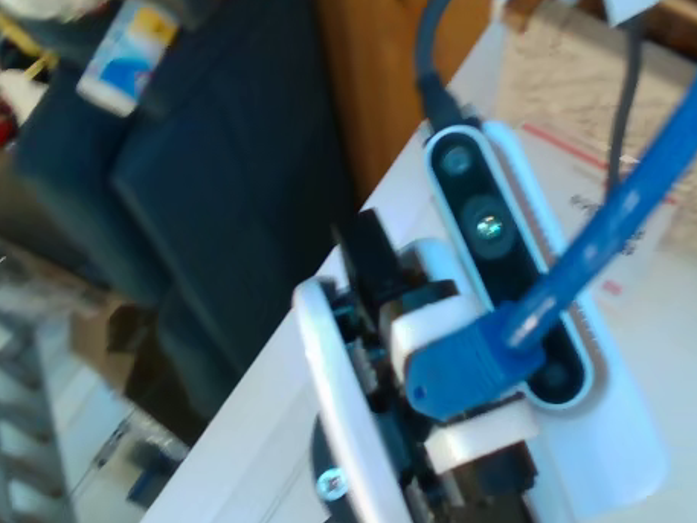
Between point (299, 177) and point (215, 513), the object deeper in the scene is point (299, 177).
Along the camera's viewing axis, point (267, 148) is 2.35 metres out.
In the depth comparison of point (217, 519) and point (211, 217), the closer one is point (217, 519).
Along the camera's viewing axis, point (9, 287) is 2.89 metres out.
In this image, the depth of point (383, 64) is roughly 2.43 metres.
